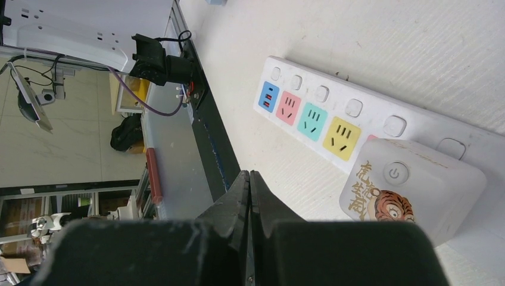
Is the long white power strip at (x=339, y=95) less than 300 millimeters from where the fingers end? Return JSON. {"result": true}
